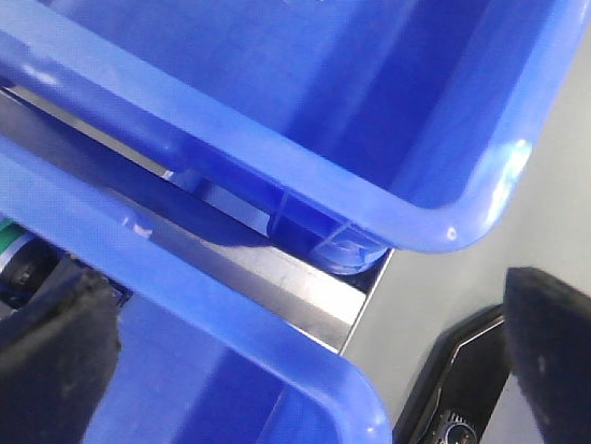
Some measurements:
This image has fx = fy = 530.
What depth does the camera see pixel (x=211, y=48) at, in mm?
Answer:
343 mm
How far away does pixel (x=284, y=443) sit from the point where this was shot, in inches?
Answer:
10.1 in
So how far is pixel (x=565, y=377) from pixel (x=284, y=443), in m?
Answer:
0.187 m
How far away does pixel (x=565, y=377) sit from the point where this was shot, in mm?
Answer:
95 mm
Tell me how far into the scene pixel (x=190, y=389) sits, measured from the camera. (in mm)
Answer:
312 mm
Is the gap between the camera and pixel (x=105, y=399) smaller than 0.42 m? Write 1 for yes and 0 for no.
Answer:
1
